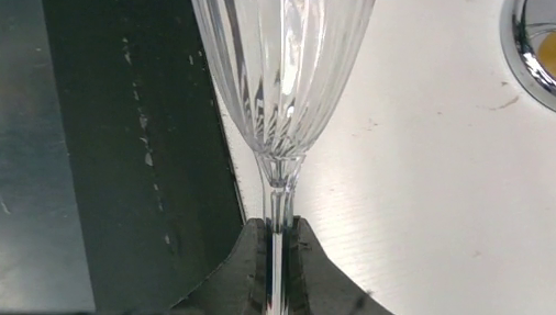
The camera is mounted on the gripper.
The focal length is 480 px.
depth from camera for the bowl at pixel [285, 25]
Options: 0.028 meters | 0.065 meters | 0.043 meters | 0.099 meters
0.099 meters
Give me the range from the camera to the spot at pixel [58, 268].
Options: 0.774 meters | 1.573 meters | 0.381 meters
0.381 meters
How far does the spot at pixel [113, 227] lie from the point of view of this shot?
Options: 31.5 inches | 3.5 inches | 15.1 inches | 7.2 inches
15.1 inches
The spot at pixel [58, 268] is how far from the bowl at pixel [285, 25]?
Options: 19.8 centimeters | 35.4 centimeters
35.4 centimeters
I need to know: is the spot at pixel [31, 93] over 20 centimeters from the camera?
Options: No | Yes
Yes
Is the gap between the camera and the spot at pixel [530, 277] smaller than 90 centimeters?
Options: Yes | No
Yes
